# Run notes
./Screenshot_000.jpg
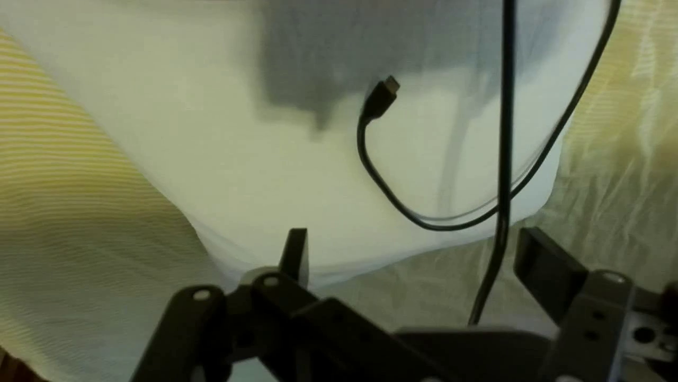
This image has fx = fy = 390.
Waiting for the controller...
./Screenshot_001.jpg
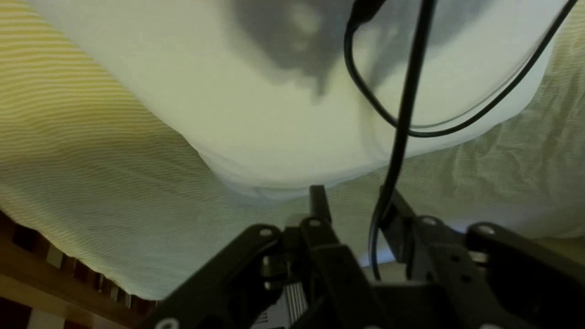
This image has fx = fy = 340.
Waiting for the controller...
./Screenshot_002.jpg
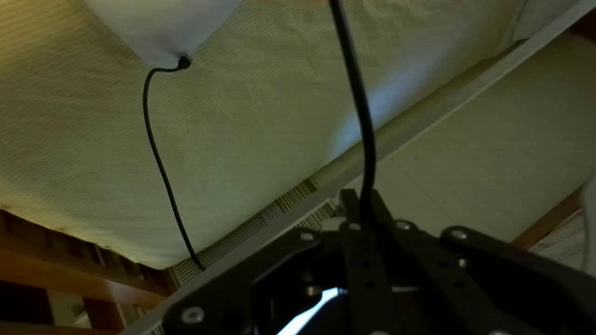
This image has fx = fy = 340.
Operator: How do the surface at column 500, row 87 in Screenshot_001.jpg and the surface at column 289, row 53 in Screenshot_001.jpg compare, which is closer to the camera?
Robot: The surface at column 289, row 53 in Screenshot_001.jpg
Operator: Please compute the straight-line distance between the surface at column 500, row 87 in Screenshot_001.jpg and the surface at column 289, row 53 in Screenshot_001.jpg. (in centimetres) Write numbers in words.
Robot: Nineteen centimetres
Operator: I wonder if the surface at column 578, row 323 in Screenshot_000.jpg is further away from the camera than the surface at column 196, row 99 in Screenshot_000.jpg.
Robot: Nope
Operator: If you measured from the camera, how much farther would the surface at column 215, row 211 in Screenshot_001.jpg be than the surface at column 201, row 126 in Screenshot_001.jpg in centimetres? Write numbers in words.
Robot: Forty-six centimetres
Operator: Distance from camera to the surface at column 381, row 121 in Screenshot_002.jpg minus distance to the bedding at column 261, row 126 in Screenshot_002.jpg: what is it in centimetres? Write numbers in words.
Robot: Thirty-five centimetres
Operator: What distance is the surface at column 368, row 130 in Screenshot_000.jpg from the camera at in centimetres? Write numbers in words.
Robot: Twenty-four centimetres
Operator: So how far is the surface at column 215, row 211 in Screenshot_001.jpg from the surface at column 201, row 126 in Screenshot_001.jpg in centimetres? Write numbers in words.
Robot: Forty-nine centimetres
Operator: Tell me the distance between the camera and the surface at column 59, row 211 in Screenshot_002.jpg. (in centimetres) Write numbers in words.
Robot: Sixty-eight centimetres
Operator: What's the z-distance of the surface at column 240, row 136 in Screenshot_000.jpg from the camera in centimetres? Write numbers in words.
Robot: Twenty-three centimetres
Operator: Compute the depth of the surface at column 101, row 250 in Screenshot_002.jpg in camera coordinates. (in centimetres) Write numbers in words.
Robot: Eighty-eight centimetres
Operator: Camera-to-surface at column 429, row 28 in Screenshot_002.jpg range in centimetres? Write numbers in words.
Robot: One hundred one centimetres
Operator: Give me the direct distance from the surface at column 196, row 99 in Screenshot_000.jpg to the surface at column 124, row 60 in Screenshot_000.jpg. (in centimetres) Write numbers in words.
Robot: Four centimetres
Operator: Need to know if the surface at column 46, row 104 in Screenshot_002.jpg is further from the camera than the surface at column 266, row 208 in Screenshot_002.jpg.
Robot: Nope
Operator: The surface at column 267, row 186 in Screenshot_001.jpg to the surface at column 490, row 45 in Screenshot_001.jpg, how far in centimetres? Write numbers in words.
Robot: Twenty-three centimetres
